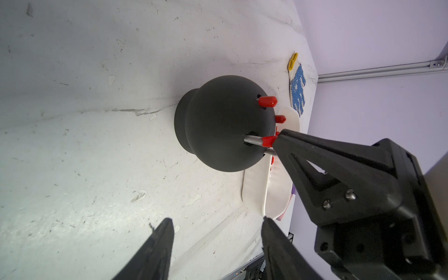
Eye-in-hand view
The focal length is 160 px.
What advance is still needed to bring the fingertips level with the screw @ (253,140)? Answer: 0.076 metres.
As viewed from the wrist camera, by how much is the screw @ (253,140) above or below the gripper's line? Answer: 0.016 metres up.
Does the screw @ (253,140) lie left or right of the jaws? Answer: Right.
